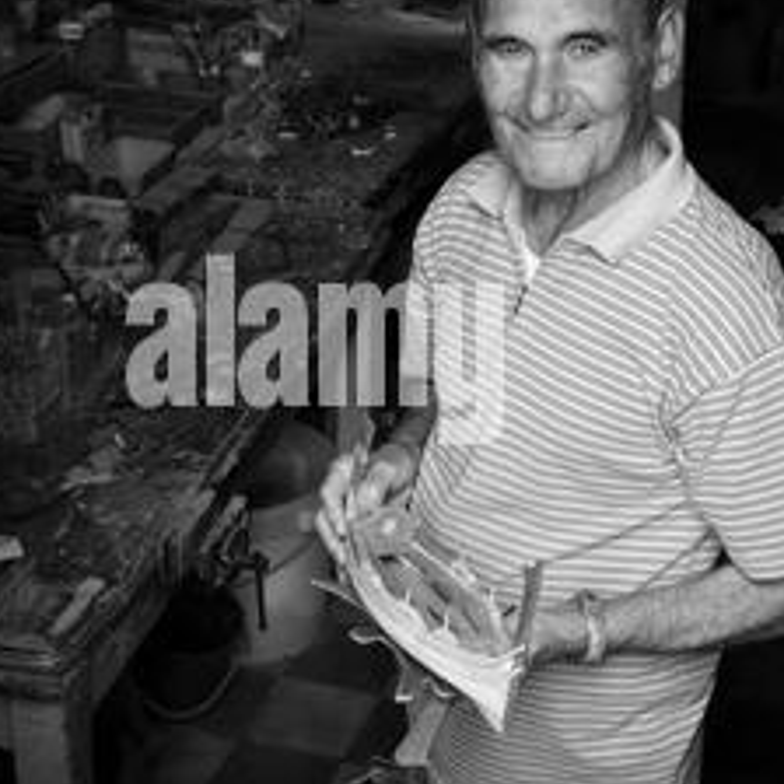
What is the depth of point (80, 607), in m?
3.28
